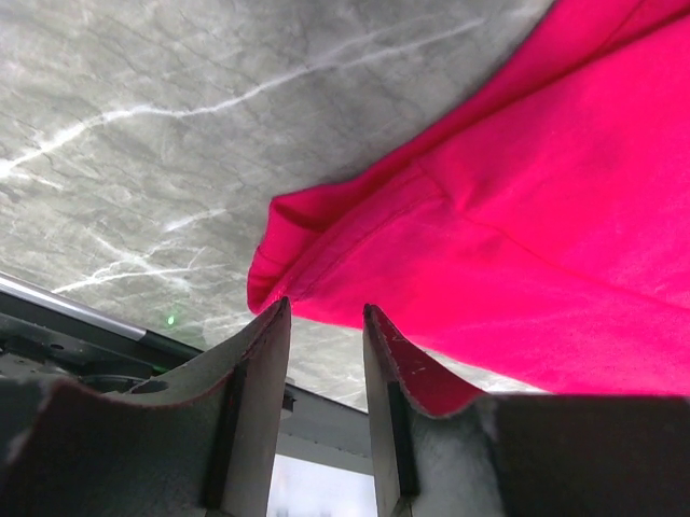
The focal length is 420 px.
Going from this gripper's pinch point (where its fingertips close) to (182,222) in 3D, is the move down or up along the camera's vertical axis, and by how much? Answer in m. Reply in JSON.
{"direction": "up", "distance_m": 0.032}

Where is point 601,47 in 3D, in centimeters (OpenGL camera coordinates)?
(6.4, 5.3, -10.3)

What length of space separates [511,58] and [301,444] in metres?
0.34

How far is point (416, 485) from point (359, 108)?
0.10 m

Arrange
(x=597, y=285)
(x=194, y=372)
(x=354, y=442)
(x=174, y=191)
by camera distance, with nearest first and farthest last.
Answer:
1. (x=194, y=372)
2. (x=174, y=191)
3. (x=597, y=285)
4. (x=354, y=442)

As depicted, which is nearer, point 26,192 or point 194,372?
point 194,372

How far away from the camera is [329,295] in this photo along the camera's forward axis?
179mm

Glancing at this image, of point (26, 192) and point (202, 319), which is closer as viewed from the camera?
point (26, 192)

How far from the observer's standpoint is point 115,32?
103 millimetres

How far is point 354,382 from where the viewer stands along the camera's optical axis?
276 mm

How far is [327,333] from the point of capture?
0.22m

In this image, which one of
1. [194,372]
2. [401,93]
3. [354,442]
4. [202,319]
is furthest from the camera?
[354,442]

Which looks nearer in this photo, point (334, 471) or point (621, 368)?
point (621, 368)

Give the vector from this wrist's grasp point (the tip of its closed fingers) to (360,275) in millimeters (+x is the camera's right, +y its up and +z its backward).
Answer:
(13, 12, -21)

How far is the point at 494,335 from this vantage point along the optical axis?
0.21 meters

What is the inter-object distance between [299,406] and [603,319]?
203mm

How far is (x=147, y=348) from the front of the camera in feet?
0.76

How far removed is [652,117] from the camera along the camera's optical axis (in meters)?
0.11

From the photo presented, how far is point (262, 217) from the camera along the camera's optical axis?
0.506ft

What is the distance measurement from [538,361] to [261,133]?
0.20 metres

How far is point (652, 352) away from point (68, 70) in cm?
28.2

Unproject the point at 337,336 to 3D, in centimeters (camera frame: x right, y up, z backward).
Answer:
(-0.3, -4.0, -22.6)

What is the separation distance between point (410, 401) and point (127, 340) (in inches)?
8.04

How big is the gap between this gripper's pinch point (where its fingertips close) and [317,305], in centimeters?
3.5

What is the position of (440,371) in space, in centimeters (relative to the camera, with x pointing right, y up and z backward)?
(2.0, -2.3, -8.7)

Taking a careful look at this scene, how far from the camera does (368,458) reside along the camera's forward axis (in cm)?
40.3

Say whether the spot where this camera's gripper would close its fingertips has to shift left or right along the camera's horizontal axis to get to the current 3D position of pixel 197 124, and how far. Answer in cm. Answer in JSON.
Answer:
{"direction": "left", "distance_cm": 3.7}
